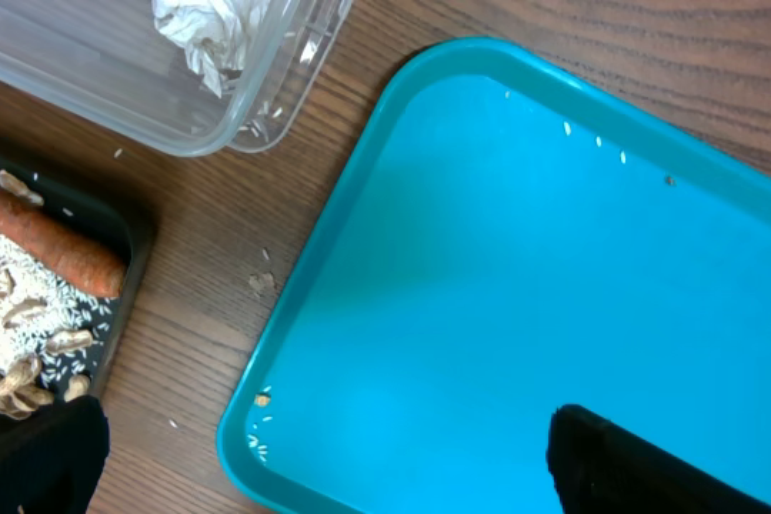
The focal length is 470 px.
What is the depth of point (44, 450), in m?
0.075
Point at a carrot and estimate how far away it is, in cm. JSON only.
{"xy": [29, 236], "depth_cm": 25.4}
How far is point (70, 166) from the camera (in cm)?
26.8
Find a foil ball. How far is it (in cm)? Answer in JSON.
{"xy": [209, 36], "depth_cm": 19.9}
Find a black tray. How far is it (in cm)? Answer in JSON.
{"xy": [137, 236], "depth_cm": 26.0}
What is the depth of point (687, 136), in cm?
22.5
